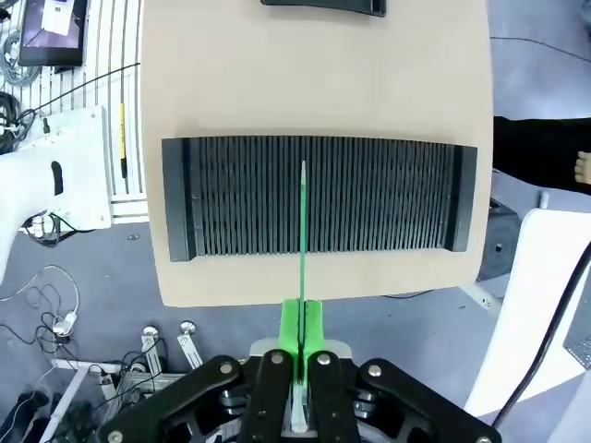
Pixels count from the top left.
Which is further into the scene, the slotted rack seen at (x=319, y=194) or the point at (x=104, y=404)?
=> The point at (x=104, y=404)
For this image, is the camera closer to the point at (x=295, y=207) or not, when compared with the point at (x=74, y=255)?
=> Yep
Of the point at (x=445, y=23) and the point at (x=520, y=197), which is a longer way from the camera?
=> The point at (x=520, y=197)
